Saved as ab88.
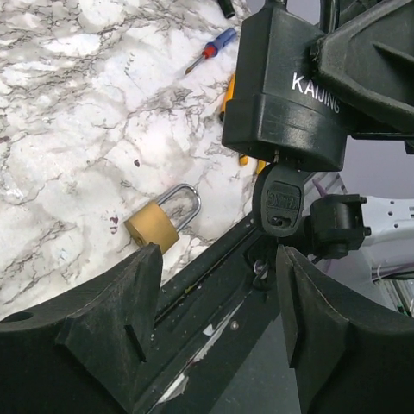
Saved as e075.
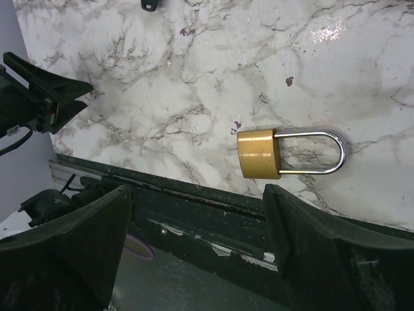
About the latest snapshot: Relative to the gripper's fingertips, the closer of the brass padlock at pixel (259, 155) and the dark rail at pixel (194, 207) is the brass padlock.
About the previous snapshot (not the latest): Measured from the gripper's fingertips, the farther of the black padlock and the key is the black padlock.
